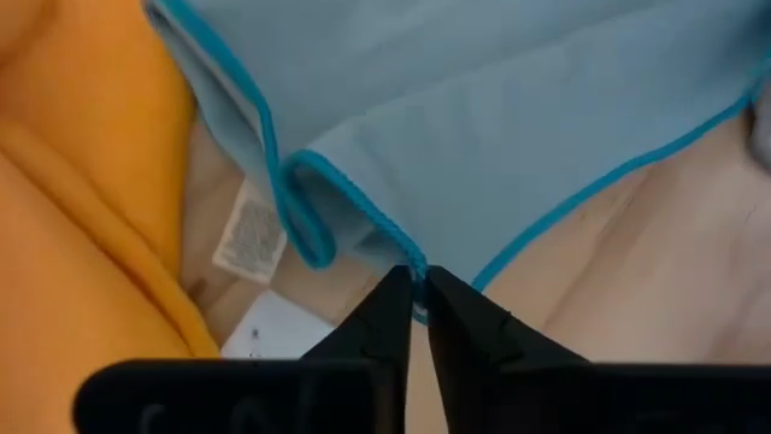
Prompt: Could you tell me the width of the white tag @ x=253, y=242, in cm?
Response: ~2.4 cm

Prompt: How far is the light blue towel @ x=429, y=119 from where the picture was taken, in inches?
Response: ~7.0 in

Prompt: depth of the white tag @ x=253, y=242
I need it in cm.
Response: ~16.1 cm

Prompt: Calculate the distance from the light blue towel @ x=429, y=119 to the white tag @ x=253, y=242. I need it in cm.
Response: ~9.4 cm

